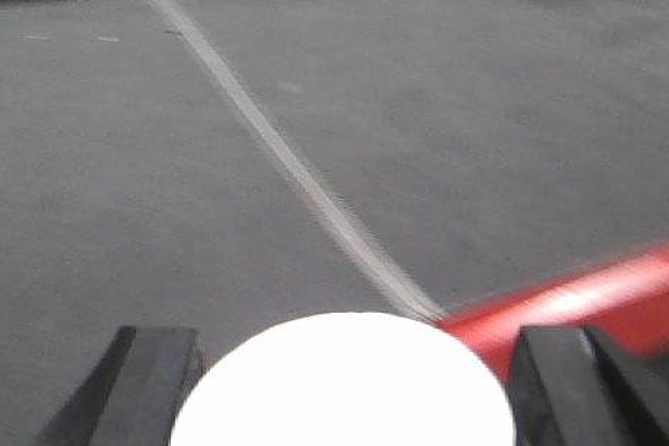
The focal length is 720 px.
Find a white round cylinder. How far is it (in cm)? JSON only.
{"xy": [335, 407], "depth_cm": 11.7}
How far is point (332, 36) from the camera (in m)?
1.104
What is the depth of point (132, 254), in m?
0.631
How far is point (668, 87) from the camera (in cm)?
100.5
